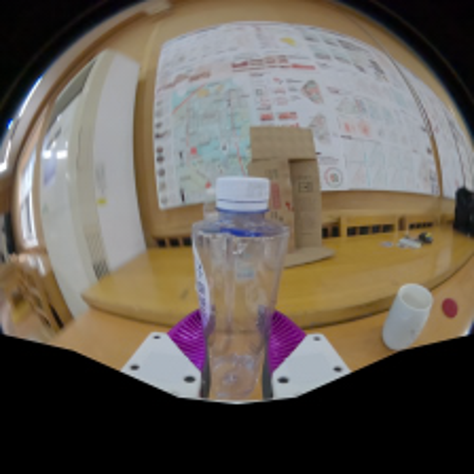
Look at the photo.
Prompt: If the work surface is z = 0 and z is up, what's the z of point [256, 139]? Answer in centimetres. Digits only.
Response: 36.3

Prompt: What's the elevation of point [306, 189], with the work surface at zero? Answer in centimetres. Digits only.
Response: 20.1

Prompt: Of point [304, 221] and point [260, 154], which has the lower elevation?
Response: point [304, 221]

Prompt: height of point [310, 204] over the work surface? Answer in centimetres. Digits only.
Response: 15.2

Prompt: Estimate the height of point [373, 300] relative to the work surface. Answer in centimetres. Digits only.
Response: 0.0

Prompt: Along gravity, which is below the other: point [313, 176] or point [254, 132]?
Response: point [313, 176]

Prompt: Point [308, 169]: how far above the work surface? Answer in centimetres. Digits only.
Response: 26.7

